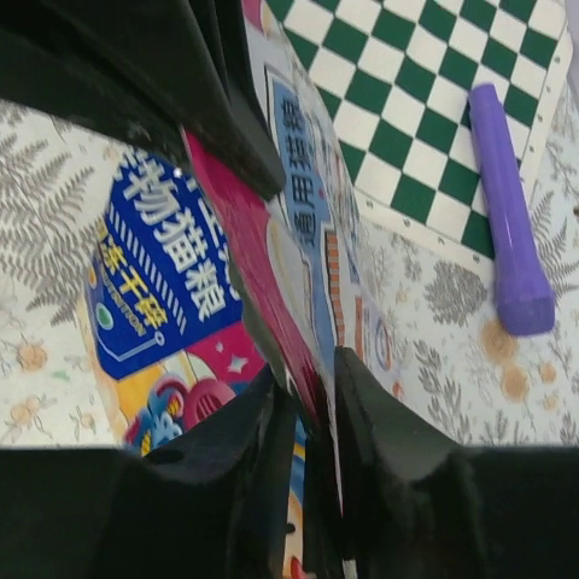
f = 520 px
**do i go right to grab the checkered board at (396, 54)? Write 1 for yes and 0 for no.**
1

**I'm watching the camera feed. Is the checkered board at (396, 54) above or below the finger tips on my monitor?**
Above.

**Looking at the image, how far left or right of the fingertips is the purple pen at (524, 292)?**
174 mm to the right.

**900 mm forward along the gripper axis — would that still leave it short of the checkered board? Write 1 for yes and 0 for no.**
0

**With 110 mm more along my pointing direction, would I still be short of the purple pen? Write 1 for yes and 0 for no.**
1

